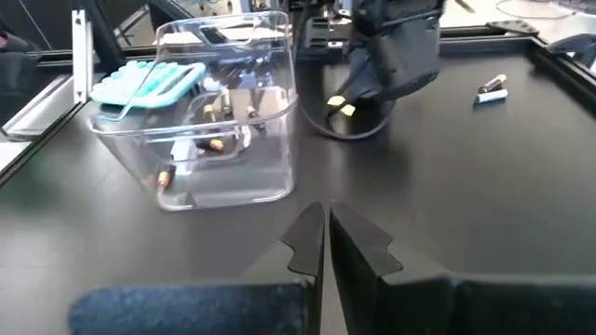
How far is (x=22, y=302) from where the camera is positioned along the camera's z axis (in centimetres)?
24.7

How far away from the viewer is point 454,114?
1.268 feet

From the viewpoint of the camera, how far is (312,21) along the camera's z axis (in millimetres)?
451

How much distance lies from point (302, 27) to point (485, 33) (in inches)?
13.36

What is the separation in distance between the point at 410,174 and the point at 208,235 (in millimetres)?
214

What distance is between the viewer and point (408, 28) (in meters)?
0.29

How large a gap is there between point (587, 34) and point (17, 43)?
0.98 m

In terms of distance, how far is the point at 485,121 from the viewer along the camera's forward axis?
1.220ft

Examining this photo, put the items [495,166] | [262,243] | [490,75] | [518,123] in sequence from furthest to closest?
[490,75] > [518,123] > [495,166] > [262,243]

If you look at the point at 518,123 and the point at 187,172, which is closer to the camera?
the point at 187,172

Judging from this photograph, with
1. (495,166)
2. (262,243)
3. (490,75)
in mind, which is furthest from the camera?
(490,75)

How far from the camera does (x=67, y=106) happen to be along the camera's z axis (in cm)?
48.2

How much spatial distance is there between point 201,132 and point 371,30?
0.20 meters

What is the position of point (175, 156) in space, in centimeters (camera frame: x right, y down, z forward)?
(-11.0, -0.8, 27.0)

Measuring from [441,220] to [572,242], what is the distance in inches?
3.98

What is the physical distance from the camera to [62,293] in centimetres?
24.9

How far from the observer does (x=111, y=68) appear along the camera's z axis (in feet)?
1.81

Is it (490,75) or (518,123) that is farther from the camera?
(490,75)

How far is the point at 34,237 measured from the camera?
0.29m

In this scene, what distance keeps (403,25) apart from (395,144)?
5.08 inches

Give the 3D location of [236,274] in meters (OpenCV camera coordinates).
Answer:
(-0.051, 0.091, 0.251)

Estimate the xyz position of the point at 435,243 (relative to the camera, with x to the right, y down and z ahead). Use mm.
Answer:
(119, 67, 257)

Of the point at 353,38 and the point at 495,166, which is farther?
the point at 353,38
